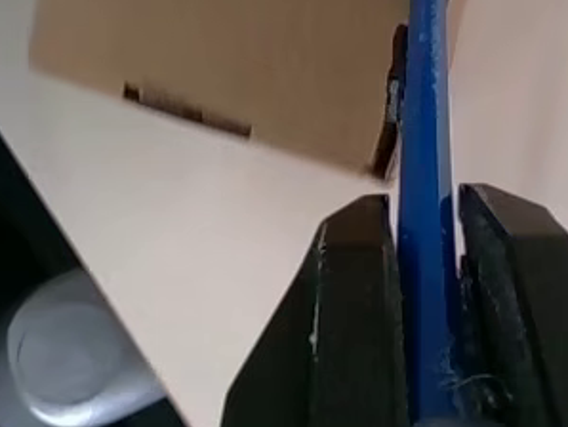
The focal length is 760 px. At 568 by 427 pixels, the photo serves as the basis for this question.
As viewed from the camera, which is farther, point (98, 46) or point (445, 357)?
point (98, 46)

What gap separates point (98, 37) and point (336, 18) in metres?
0.05

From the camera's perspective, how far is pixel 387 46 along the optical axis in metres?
0.13

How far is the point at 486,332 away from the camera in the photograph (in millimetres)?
73

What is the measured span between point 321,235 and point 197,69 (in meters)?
0.08

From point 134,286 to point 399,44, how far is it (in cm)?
15.3

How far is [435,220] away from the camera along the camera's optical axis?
84 millimetres

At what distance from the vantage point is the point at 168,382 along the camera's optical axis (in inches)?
10.18

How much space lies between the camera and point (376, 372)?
0.208ft

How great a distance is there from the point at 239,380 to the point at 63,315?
13.94 inches

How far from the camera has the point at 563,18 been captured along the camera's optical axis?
195mm

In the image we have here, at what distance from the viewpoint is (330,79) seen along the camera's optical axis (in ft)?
0.45

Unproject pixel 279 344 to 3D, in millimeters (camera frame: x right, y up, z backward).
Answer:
(0, -11, -69)

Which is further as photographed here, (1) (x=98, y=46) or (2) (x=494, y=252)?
(1) (x=98, y=46)

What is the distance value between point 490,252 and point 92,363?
35.6 centimetres

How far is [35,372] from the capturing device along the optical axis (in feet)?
1.32

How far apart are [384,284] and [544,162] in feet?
0.51

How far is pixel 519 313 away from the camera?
2.64 inches

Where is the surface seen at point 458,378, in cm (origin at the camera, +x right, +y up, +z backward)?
(1.6, -1.5, -7.0)

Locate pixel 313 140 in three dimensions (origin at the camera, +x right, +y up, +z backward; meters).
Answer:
(0.006, 0.014, -0.141)
